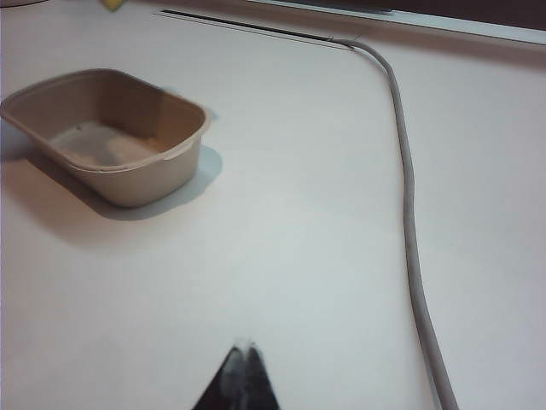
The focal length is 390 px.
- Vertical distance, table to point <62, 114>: 0.019 m.
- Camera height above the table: 0.196 m.
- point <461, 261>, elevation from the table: 0.000 m.
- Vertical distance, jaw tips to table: 0.105 m.
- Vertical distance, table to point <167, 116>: 0.030 m.
